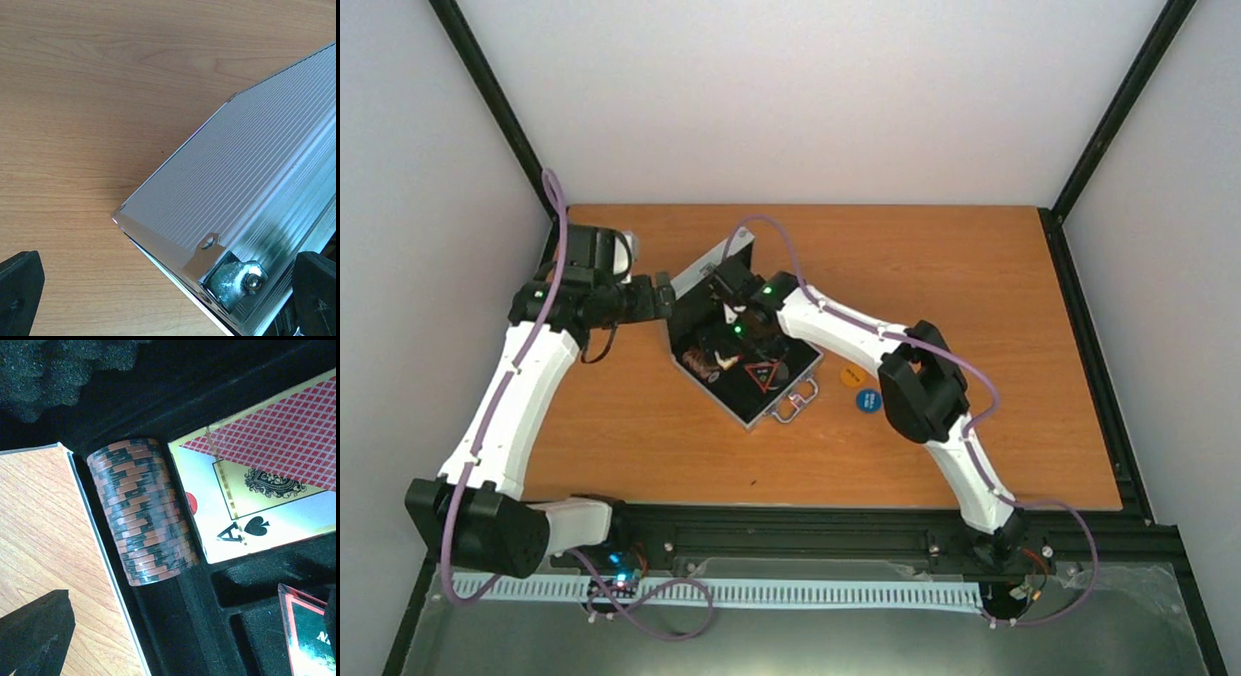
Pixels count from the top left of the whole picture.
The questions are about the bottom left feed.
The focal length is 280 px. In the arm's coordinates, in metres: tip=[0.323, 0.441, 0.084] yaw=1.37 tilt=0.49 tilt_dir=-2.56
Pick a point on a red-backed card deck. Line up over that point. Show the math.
Red-backed card deck: at (287, 465)
Going straight down, the gripper lands at: (232, 565)
Error right in the picture: about 0.026 m
Error up in the picture: about 0.049 m
Picture right, in the arm's axes = (cos(yaw), sin(yaw)) = (cos(1.37), sin(1.37)) = (0.199, 0.980)
Picture up, in the arm's axes = (-sin(yaw), cos(yaw)) = (-0.980, 0.199)
Move = error right * picture right + error up * picture up = 0.026 * (0.199, 0.980) + 0.049 * (-0.980, 0.199) = (-0.043, 0.035) m
New position = tip + move = (0.323, 0.441) + (-0.043, 0.035) = (0.280, 0.476) m
Length of the move = sqrt((-0.043)^2 + 0.035^2) = 0.055 m
Already lined up (within 0.02 m)? 0.055 >= 0.02, so no
